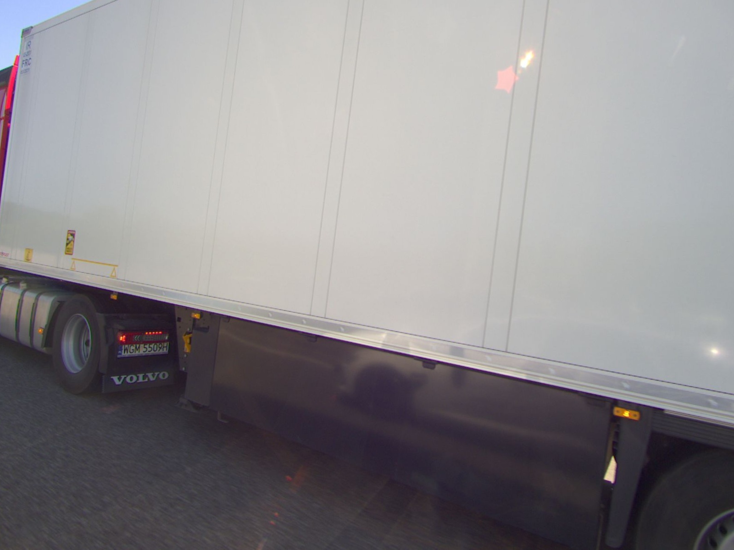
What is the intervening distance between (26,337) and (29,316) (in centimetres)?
23

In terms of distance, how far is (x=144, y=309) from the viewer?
545cm

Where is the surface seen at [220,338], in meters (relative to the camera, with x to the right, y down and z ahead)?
(-1.31, 0.55, 4.16)

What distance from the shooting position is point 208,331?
4.07m

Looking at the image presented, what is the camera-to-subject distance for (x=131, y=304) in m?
5.64

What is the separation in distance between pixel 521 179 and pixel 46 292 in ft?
18.0

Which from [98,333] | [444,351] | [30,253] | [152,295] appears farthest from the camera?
[30,253]

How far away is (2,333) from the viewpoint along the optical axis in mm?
5948

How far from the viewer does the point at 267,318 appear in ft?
10.5

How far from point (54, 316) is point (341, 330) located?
3.99m

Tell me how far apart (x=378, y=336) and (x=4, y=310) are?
5.70 metres

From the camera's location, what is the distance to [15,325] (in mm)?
5658

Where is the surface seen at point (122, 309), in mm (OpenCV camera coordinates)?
(-2520, 342, 4845)

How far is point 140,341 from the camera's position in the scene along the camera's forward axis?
4.31 m

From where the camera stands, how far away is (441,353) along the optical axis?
2.36 metres

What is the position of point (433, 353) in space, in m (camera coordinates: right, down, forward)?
(0.36, 0.40, 2.40)

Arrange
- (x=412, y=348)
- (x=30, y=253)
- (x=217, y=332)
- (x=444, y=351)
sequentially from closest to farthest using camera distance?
(x=444, y=351)
(x=412, y=348)
(x=217, y=332)
(x=30, y=253)

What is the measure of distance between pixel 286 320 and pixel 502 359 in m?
1.52

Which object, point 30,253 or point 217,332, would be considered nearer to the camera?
point 217,332

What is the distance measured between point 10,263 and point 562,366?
6.58 metres

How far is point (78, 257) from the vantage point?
4.74m

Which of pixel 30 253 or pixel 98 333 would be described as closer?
pixel 98 333
